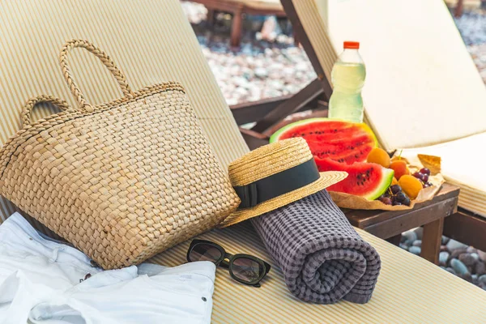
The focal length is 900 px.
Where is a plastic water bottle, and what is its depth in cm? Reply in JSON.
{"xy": [347, 84], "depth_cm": 229.8}
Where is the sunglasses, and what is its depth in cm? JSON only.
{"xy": [229, 262], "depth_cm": 164.9}
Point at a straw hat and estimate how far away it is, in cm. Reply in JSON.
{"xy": [276, 178], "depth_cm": 173.3}
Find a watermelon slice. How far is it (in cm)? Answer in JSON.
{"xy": [331, 138], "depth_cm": 216.2}
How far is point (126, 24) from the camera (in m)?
2.000
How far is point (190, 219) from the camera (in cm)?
163.5
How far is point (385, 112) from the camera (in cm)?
238.1
